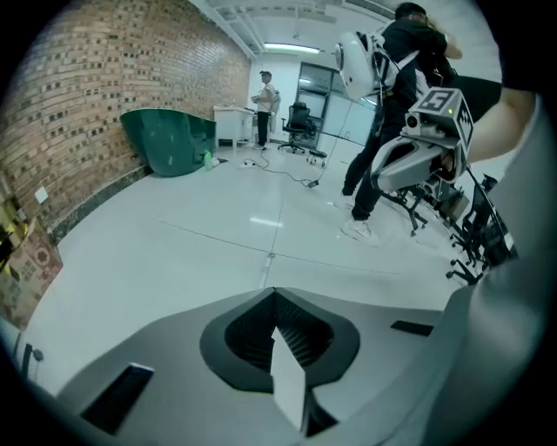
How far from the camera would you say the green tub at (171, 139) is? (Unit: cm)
Approx. 82.3 centimetres
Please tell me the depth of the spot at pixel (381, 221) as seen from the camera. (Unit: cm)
Approx. 103.1 centimetres
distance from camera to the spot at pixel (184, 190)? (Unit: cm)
Approx. 95.2 centimetres
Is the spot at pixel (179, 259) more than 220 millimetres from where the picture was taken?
Yep
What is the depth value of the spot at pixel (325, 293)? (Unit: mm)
Approx. 497 millimetres
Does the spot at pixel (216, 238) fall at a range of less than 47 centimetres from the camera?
Nope
